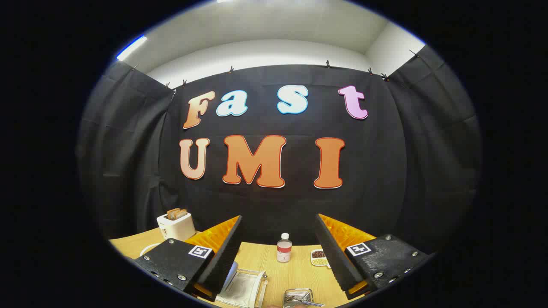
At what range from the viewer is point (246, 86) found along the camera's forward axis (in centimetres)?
79.1

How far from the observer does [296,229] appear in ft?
2.199

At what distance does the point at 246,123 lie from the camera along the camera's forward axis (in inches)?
30.05

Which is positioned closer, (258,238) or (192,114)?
(258,238)

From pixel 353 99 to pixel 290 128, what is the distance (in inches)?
17.87

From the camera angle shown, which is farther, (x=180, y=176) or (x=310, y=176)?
(x=180, y=176)

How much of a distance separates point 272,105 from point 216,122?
1.196 ft

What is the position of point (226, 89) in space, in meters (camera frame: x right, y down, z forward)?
(-0.358, -0.560, 0.810)

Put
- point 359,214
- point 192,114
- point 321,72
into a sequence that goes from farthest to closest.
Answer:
point 192,114, point 321,72, point 359,214

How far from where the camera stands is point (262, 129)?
0.747 metres

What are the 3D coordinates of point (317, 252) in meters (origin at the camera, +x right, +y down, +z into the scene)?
(0.181, 0.495, 0.494)

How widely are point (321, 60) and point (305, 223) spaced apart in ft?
4.175

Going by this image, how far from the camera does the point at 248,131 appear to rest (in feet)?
2.484

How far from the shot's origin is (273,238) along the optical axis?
681 mm

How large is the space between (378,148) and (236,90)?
974 mm

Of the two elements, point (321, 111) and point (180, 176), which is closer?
point (321, 111)

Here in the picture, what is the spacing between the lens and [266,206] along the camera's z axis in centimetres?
70.6

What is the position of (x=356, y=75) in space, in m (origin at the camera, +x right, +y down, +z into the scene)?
(0.552, -0.679, 0.701)

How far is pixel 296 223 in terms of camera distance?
675 millimetres

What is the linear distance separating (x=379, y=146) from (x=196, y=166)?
1121 mm

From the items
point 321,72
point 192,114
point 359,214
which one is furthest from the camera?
point 192,114

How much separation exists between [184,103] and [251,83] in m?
0.579

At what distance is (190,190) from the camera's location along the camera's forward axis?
2.577ft
